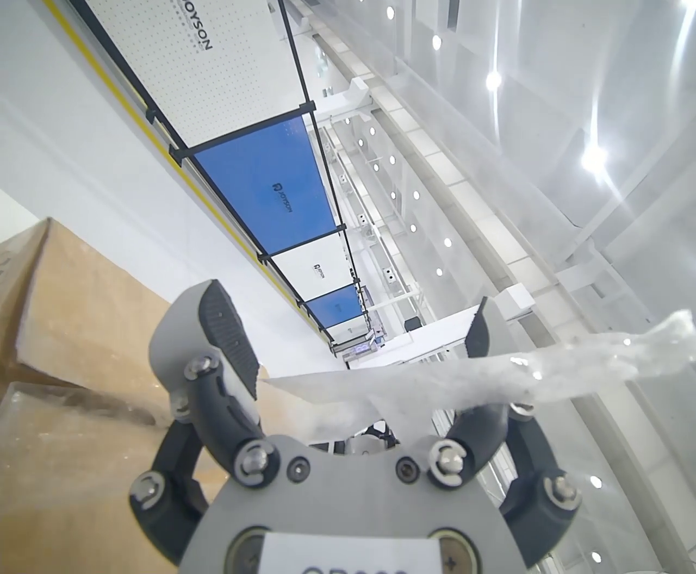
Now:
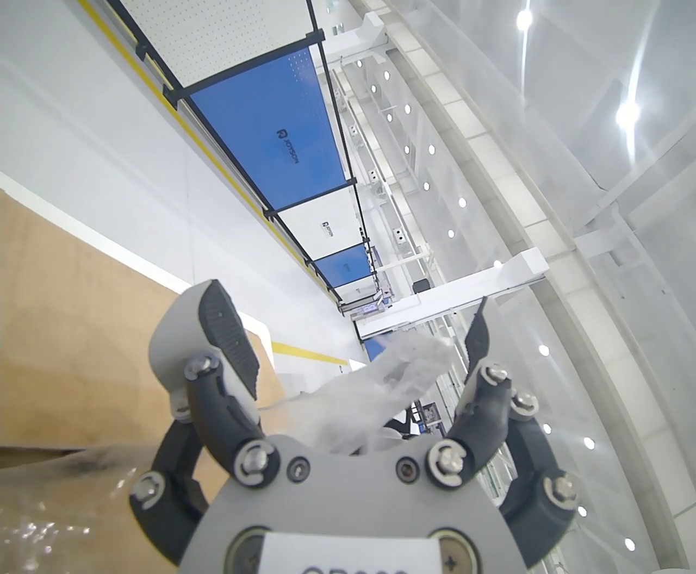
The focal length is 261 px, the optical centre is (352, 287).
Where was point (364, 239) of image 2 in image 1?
[355, 279]
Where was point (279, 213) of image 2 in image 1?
[273, 257]
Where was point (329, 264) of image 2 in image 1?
[320, 305]
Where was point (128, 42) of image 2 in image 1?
[138, 106]
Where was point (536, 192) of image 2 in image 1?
[515, 231]
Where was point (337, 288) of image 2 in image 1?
[329, 328]
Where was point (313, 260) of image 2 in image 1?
[305, 301]
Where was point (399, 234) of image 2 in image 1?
[389, 273]
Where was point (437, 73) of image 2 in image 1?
[418, 129]
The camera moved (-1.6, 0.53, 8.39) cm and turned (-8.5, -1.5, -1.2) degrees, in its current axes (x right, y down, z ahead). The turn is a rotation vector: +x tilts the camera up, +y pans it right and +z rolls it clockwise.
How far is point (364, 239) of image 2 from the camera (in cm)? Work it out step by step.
Match in image 1: (355, 279)
Lens distortion: small
With the camera's turn undone = (355, 279) rotated by (8.5, 1.5, 1.2) degrees = (363, 240)
Disparity in x = 363 - 364 = -1 px, too small to triangulate
Estimated depth: about 378.2 cm
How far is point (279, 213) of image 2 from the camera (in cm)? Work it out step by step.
Match in image 1: (273, 257)
Lens distortion: small
With the camera's turn undone = (273, 257) rotated by (8.5, 1.5, 1.2) degrees = (279, 216)
Disparity in y = 216 - 213 = 3 px, too small to triangulate
Estimated depth: about 297.0 cm
